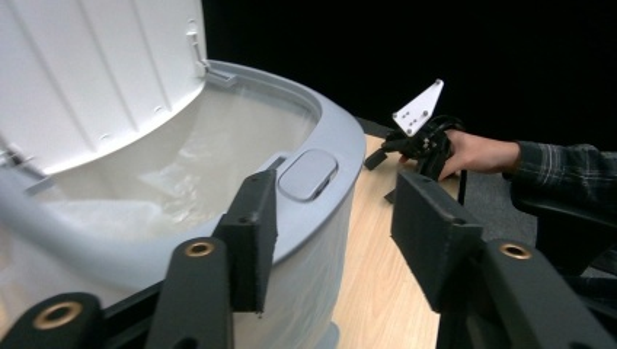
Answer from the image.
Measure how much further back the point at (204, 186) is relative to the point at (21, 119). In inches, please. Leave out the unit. 5.1
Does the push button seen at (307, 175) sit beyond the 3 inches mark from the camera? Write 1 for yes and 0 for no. 1
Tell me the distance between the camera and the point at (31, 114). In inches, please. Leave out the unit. 7.0
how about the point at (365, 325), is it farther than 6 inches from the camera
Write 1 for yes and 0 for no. 1
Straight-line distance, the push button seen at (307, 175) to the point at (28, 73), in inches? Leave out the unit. 6.4
